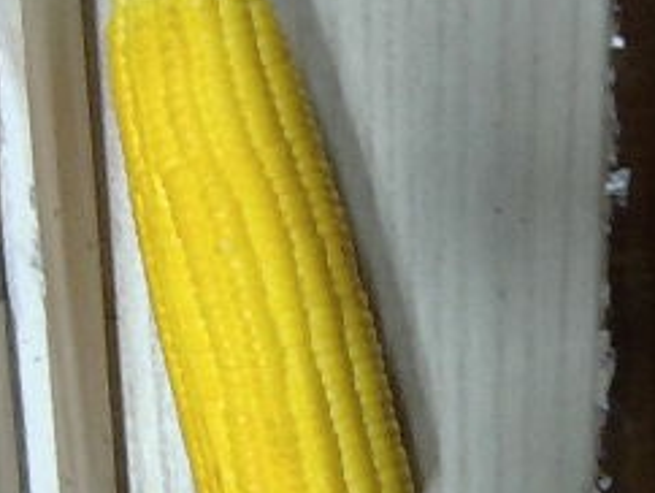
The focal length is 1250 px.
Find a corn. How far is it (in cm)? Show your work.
Position in the image: (266, 329)
Endpoints: (147, 274), (348, 227)
Size in pixels = sqrt((348 - 147)**2 + (274 - 227)**2) = 206 px
Actual size ~ 4.7 cm
Distance from the camera = focal length * actual size / size in pixels = 1250 * 4.7 / 206 = 28.5 cm
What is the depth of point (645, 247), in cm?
23.3
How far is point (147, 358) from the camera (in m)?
0.303
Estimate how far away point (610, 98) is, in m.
0.229
